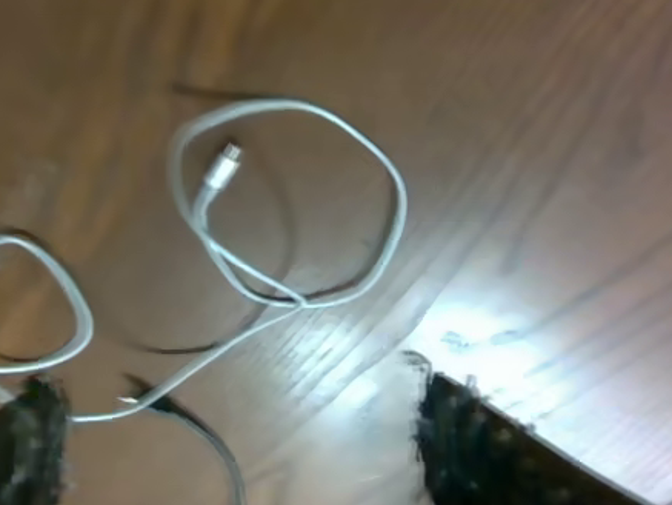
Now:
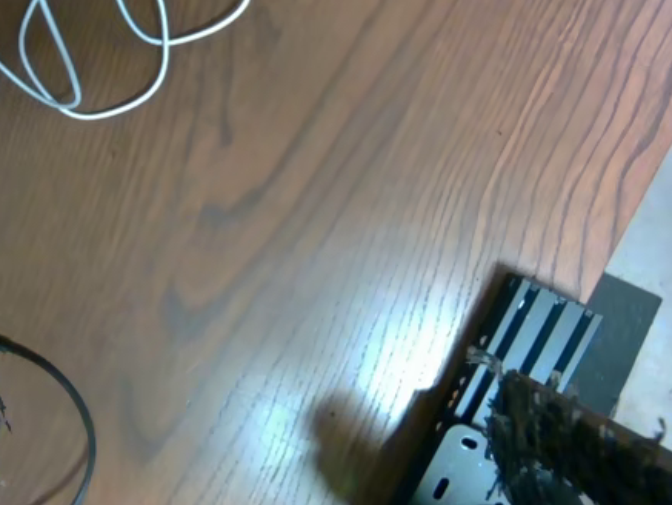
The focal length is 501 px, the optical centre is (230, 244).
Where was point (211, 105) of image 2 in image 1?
[513, 219]
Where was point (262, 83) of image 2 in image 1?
[589, 210]
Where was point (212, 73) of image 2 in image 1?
[533, 180]
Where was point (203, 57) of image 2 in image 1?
[530, 158]
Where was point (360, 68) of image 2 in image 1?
out of view
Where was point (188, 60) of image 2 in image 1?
[508, 156]
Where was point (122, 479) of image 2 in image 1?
out of view
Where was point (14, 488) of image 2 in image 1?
out of view
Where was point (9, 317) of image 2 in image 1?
[187, 381]
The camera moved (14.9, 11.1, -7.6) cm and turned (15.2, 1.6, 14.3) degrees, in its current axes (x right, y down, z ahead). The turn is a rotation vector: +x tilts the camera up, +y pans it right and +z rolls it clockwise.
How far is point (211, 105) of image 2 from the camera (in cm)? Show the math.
In image 1: (513, 219)
Lens distortion: small
Corrected for the turn = (513, 219) rotated by (-15.2, -1.6, -14.3) degrees = (498, 284)
Parallax in x = 498 - 211 = 287 px
Pixels from centre = 498 - 230 = 268 px
Depth = (focal length × move right - pixels from centre × move ahead) / parallax = (501 × 14.9 - 268 × (-7.6)) / 287 = (7464.9 - (-2036.8)) / 287 = 9501.7 / 287 = 33.1 cm
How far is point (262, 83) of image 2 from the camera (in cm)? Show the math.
In image 1: (589, 210)
Lens distortion: small
Corrected for the turn = (589, 210) rotated by (-15.2, -1.6, -14.3) degrees = (564, 257)
Parallax in x = 564 - 262 = 302 px
Pixels from centre = 564 - 230 = 334 px
Depth = (focal length × move right - pixels from centre × move ahead) / parallax = (501 × 14.9 - 334 × (-7.6)) / 302 = (7464.9 - (-2538.4)) / 302 = 10003.3 / 302 = 33.1 cm
